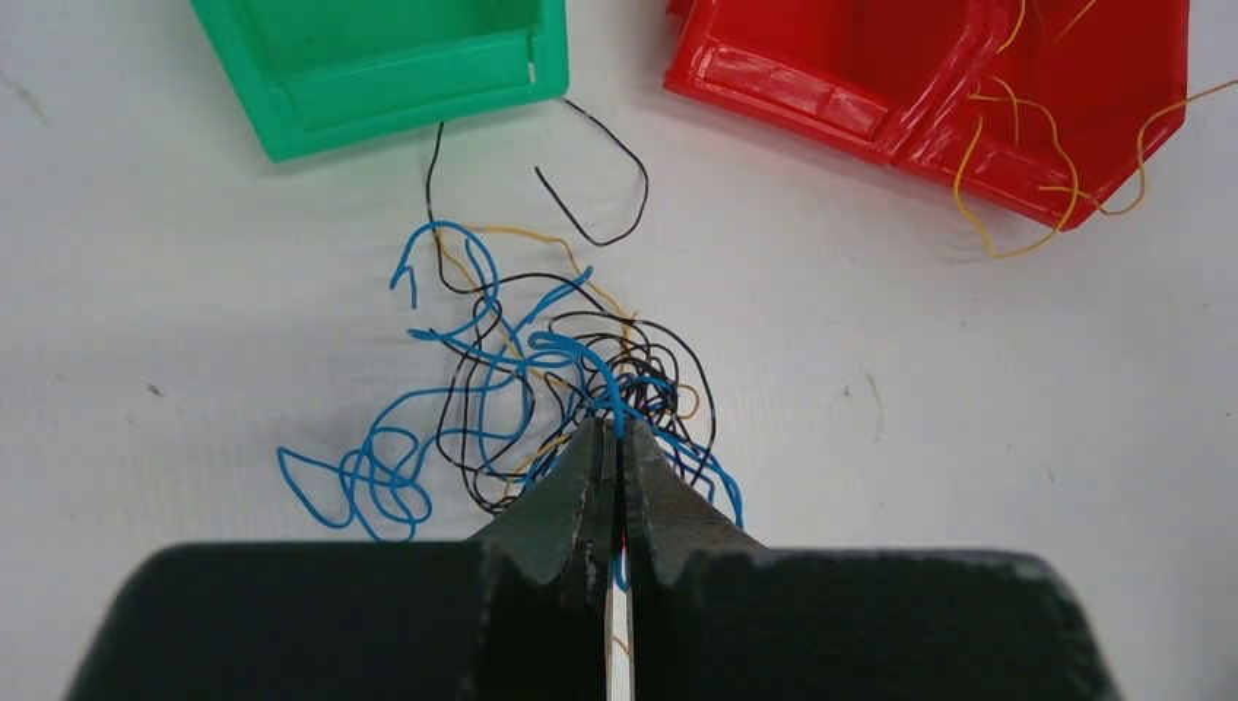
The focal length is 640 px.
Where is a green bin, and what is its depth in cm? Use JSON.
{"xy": [349, 69], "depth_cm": 22.4}
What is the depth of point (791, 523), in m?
0.308
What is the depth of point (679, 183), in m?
0.307
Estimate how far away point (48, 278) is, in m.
0.233
